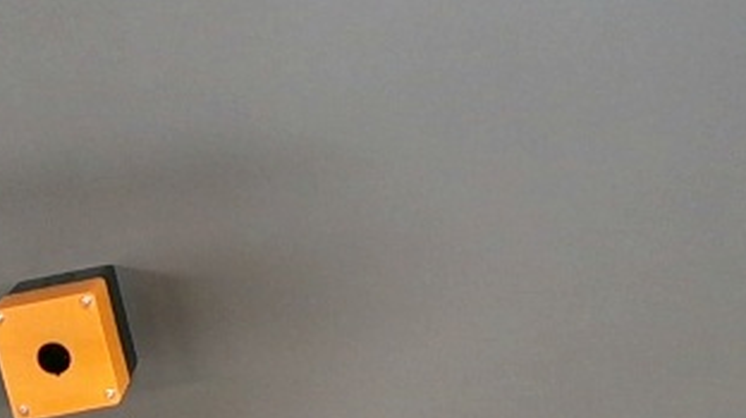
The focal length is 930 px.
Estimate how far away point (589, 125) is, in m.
0.631
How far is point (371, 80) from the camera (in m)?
0.627
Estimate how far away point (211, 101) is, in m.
0.630
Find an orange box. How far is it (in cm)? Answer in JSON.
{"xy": [65, 357], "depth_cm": 60.4}
